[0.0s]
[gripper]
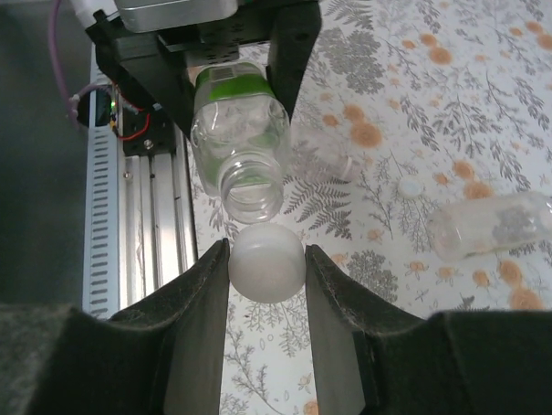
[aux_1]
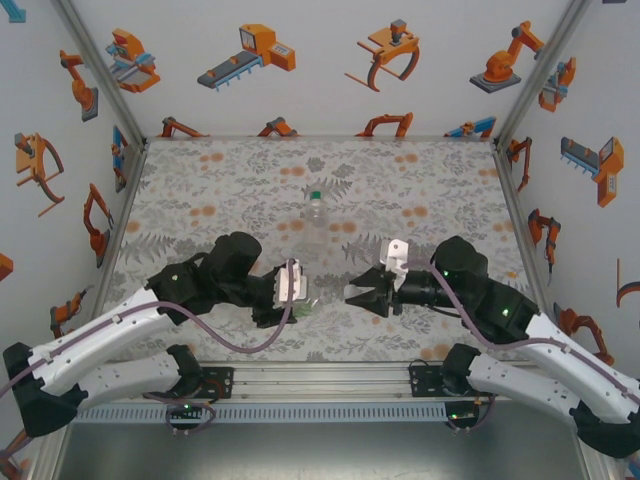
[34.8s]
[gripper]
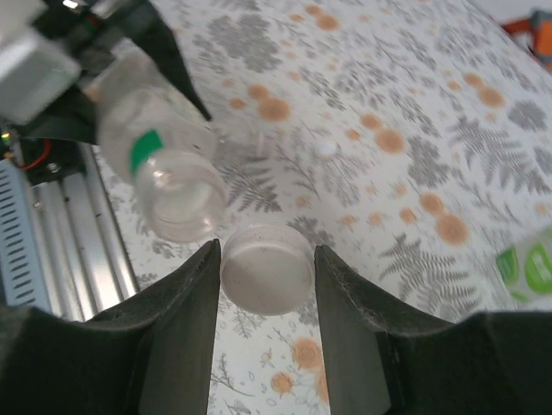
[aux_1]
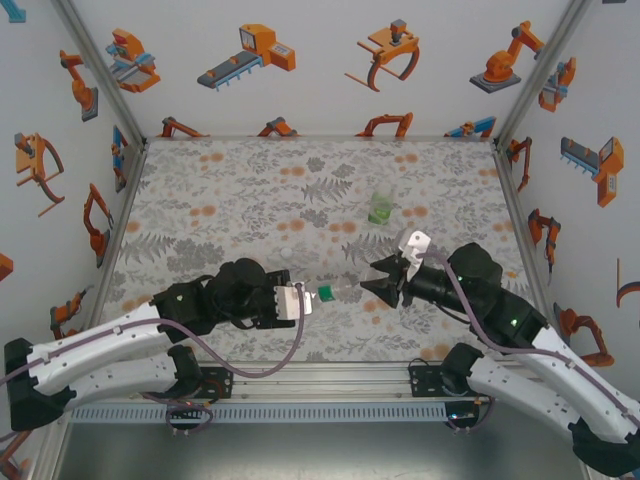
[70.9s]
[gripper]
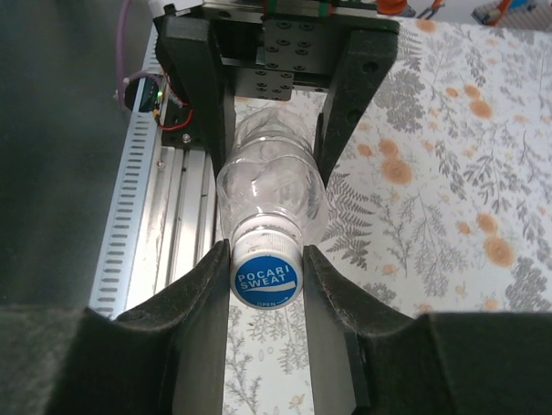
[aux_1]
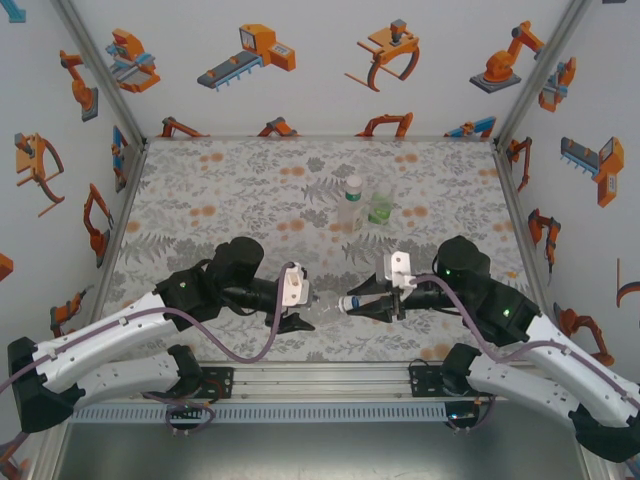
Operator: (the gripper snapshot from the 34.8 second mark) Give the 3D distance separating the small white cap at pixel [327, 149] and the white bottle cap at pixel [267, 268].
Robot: roughly 15.0 inches
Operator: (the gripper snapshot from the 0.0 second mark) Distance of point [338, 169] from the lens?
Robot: Somewhere near 18.3 inches.
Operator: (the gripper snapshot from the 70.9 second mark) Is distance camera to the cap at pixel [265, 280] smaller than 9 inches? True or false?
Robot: true
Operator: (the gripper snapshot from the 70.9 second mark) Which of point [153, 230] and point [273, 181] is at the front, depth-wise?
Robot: Looks like point [273, 181].
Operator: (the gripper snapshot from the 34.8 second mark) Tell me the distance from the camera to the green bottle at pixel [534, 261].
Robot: Depth: 13.8 inches.
